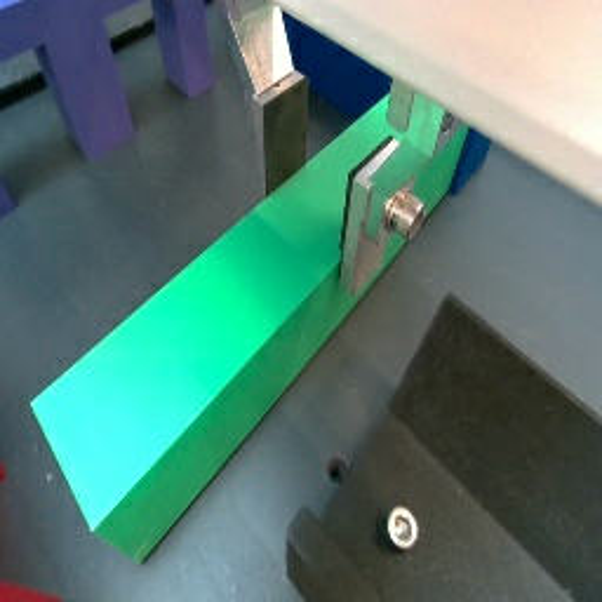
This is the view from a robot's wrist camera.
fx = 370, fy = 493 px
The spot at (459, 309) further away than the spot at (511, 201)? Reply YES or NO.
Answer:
NO
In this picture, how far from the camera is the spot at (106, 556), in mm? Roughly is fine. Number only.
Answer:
124
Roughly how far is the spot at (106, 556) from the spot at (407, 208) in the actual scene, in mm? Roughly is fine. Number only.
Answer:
131
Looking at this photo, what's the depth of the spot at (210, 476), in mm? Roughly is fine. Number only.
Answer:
136
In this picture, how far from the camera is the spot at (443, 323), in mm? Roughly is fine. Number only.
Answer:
130
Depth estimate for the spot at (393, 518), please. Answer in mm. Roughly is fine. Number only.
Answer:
118
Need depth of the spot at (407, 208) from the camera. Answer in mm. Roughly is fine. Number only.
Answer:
113
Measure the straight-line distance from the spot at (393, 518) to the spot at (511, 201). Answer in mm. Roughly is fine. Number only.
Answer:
162
